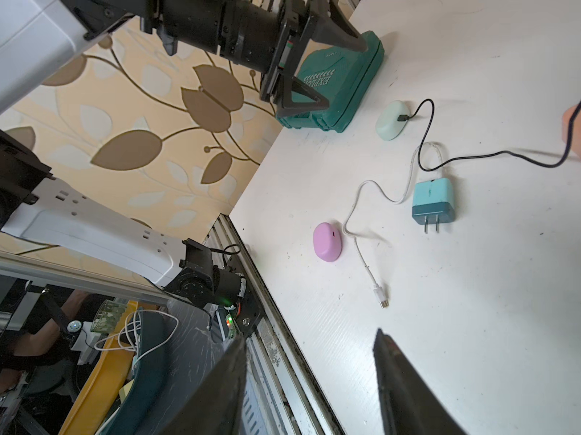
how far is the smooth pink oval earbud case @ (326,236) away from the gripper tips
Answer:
11.0in
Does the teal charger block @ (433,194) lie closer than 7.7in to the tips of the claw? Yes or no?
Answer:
no
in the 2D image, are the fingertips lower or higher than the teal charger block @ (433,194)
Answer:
lower
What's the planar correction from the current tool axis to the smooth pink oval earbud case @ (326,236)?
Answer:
right: 1.1in, down: 4.3in
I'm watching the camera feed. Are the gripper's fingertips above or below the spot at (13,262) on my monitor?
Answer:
below
